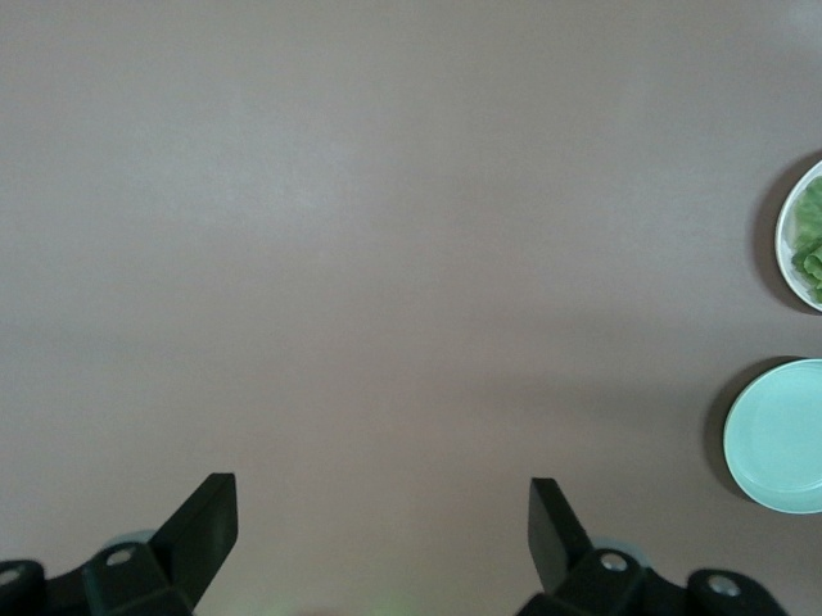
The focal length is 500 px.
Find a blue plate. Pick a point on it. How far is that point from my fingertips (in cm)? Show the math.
Where the fingertips would meet: at (383, 501), depth ~ 16.4 cm
Blue plate: at (775, 420), depth ~ 60.8 cm
Forward = object depth - fingertip depth = 60.8 - 16.4 = 44.4 cm
Right of the fingertips ~ 45.4 cm
Down from the fingertips ~ 6.9 cm
Total distance = sqrt(forward**2 + right**2 + down**2) = sqrt(44.4**2 + 45.4**2 + 6.9**2) = 63.9 cm
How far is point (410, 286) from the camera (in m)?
0.612
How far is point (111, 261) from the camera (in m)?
0.619
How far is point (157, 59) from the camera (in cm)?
58.1
